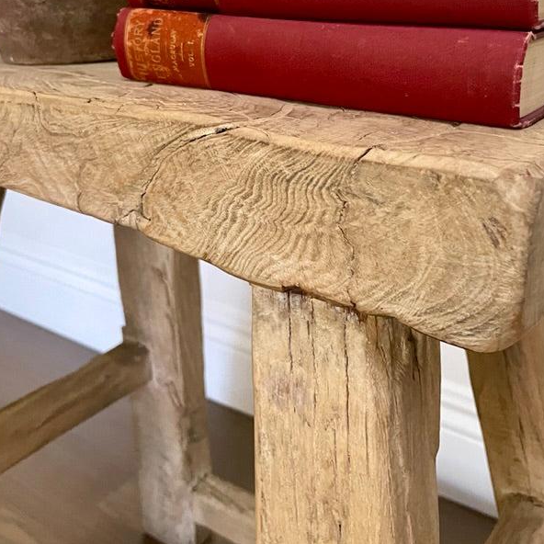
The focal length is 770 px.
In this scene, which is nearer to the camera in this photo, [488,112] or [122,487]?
[488,112]

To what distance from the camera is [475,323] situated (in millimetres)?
359

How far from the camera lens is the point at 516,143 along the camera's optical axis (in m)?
0.39

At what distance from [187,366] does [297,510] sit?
480 mm

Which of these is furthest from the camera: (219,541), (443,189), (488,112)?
(219,541)

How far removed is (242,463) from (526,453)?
0.55m

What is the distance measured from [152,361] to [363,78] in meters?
0.55

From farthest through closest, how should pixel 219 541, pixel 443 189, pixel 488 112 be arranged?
pixel 219 541
pixel 488 112
pixel 443 189

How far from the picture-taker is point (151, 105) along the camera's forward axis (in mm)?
478

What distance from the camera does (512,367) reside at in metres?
0.66

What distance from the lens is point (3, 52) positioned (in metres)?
0.67

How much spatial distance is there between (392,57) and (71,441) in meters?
0.97

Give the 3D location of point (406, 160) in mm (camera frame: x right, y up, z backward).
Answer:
(64, 53, -367)

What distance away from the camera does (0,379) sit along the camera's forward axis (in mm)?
1384

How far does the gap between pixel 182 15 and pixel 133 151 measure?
0.12 m

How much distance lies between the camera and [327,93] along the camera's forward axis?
473mm

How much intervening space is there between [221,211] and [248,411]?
884mm

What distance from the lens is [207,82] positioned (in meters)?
0.53

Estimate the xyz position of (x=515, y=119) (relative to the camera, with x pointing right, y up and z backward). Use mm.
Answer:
(131, 82, -412)

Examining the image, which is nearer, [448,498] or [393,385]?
[393,385]

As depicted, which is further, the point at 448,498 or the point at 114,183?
the point at 448,498

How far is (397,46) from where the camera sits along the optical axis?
431 mm

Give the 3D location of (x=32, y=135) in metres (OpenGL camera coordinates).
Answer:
(-0.16, 0.09, -0.51)
